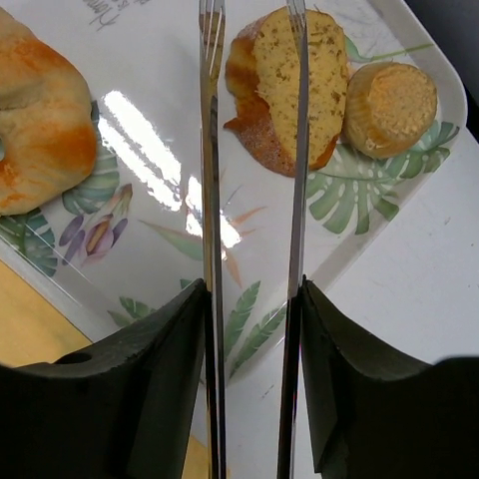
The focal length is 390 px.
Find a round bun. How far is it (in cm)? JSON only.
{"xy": [15, 89], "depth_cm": 19.3}
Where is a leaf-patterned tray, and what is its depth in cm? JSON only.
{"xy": [108, 249], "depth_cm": 24.5}
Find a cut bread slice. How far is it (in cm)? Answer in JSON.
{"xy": [261, 67], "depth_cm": 23.8}
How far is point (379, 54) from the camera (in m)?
0.285
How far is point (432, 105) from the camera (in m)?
0.260
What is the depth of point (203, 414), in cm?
26.5
